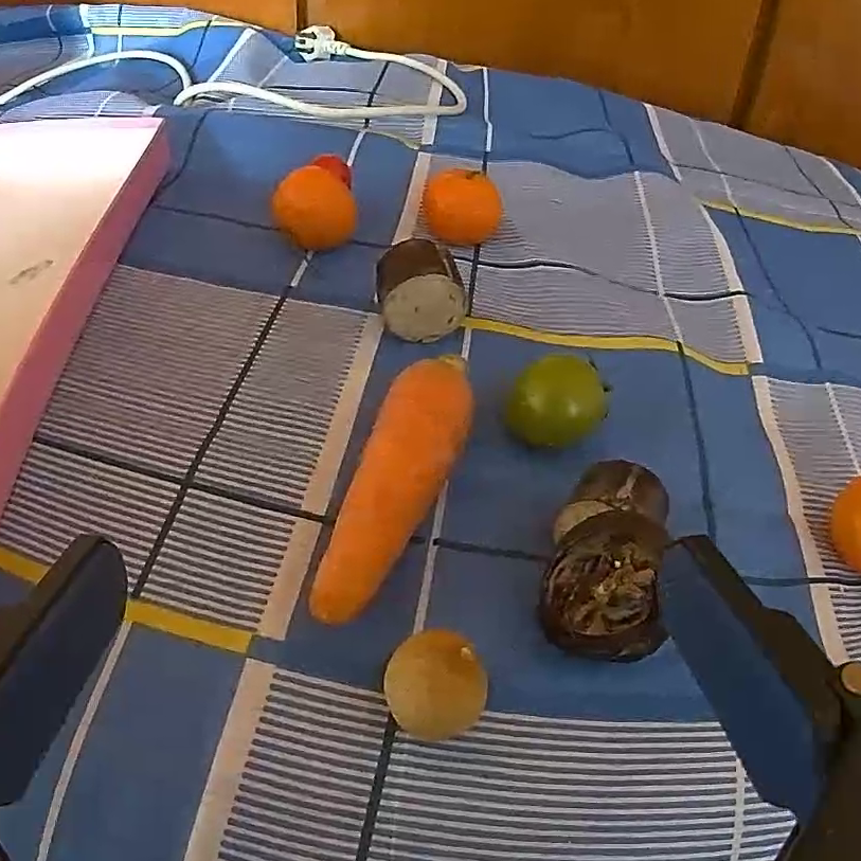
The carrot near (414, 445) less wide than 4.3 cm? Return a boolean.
true

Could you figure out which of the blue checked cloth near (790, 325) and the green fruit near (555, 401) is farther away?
The blue checked cloth is further.

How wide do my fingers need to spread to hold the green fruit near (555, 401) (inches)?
Approximately 1.4 in.

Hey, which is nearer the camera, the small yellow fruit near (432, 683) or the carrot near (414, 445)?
The small yellow fruit is closest.

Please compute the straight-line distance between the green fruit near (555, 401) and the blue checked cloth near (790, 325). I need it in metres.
0.161 m or so.

